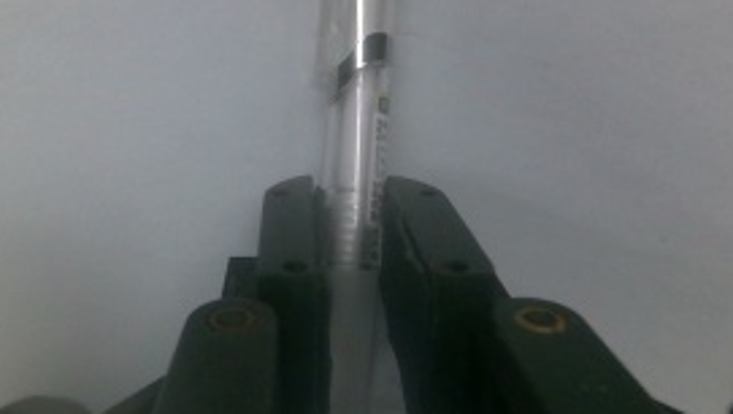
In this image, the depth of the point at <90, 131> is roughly 11 centimeters.
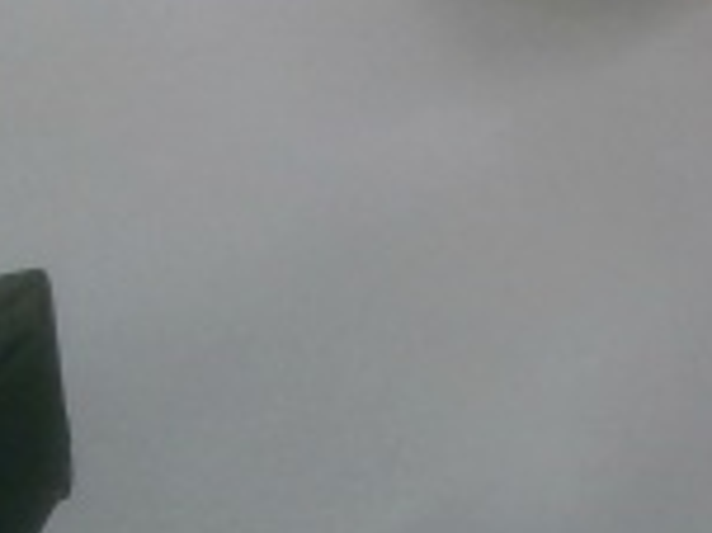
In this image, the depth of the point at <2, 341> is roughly 9 centimeters.
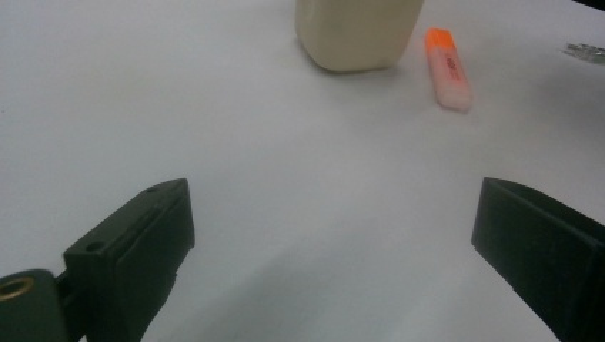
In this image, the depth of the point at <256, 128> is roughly 20 centimeters.
